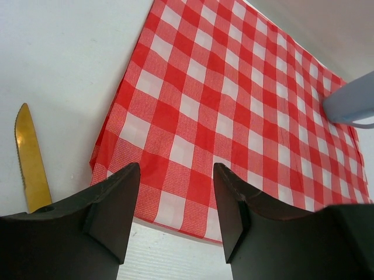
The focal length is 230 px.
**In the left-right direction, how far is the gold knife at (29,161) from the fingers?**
Looks like 122mm to the left.

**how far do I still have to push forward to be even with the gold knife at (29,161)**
About 22mm along the axis.

